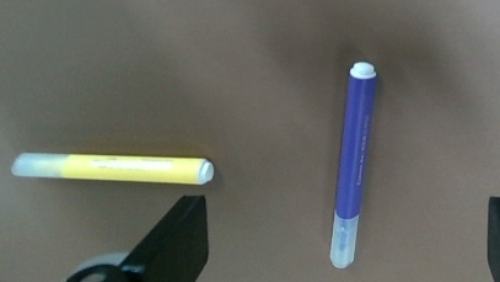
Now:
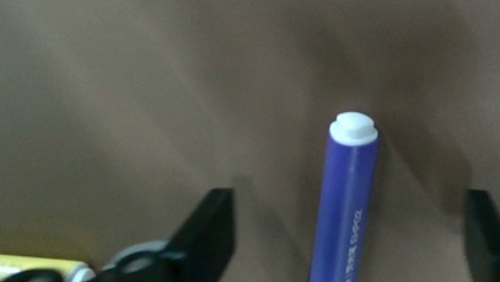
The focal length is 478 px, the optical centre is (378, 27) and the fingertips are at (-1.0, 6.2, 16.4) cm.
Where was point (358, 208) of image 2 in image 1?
[367, 114]
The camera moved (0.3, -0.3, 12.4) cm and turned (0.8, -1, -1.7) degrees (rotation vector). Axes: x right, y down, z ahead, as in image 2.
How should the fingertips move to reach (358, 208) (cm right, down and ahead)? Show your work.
Same point in image 1: (367, 114)
Lens distortion: small
Corrected for the turn = (367, 114) rotated by (-0.8, 1, 1.7) degrees = (373, 121)
Parallax in y = 121 - 208 = -87 px
Pixels from centre = 121 - 27 = 94 px
Depth = (focal length * move down - pixels from centre * move ahead) / parallax = (478 * (-0.3) - 94 * 12.4) / (-87) = (-143.4 - 1165.6) / (-87) = -1309 / (-87) = 15.0 cm
Right of the camera = (x - centre x) * depth / focal length = (358 - 378) * 15.0 / 478 = -0.6 cm
Down from the camera = (y - centre y) * depth / focal length = (208 - 27) * 15.0 / 478 = 5.7 cm
From the fingertips = (right, down, depth) - fingertips = (-0.6, 5.7, 15.0) - (-1.0, 6.2, 16.4) = (0.4, -0.5, -1.4) cm
Would closing now pinch that exact spot? yes
